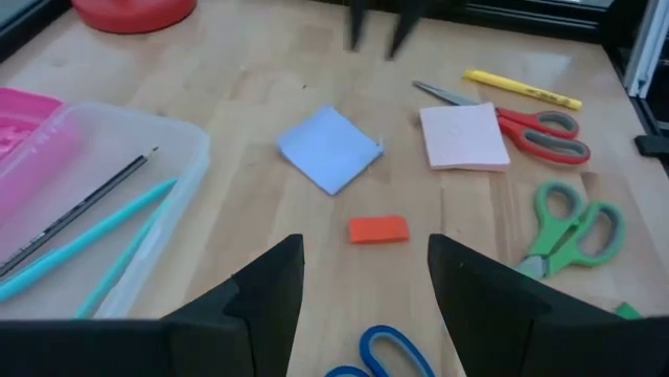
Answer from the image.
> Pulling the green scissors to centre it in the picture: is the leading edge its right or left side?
Left
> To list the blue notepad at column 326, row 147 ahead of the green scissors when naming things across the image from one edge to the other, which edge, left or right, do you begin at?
Left
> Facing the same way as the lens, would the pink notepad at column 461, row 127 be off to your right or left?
Right
